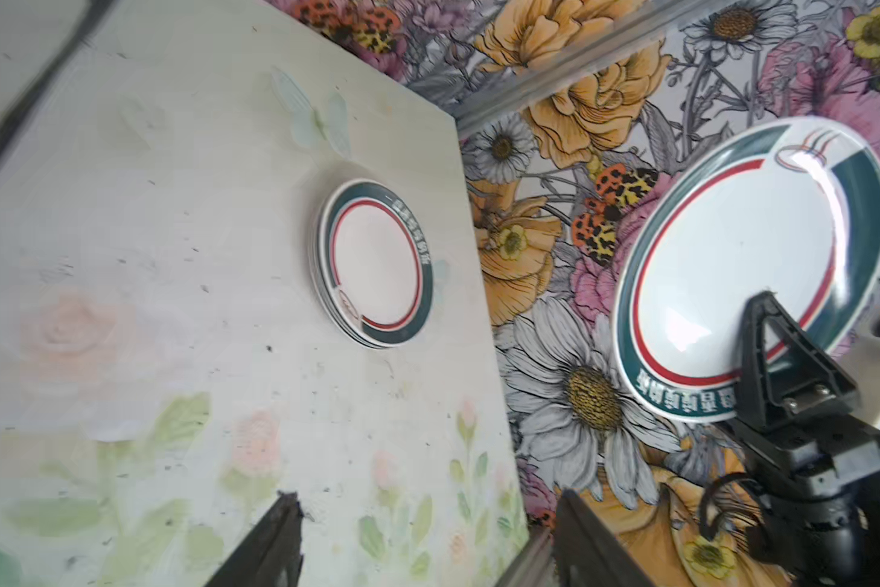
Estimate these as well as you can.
What's the horizontal offset of the plate seen at column 772, row 217 from the tool tip in this view? Compared with the fingertips, the plate seen at column 772, row 217 sits off to the side by 8.2 inches right.
vertical offset of the plate seen at column 772, row 217 from the tool axis in the end effector's frame? Aligning the fingers with the plate seen at column 772, row 217, as seen in the wrist camera, takes a vertical move of 0.5 inches up.
From the tips of the fingers, how far forward along the approach axis is the plate seen at column 772, row 217? Ignoring sideways offset, the plate seen at column 772, row 217 is ahead of the fingertips along the tool axis by 6.7 inches.
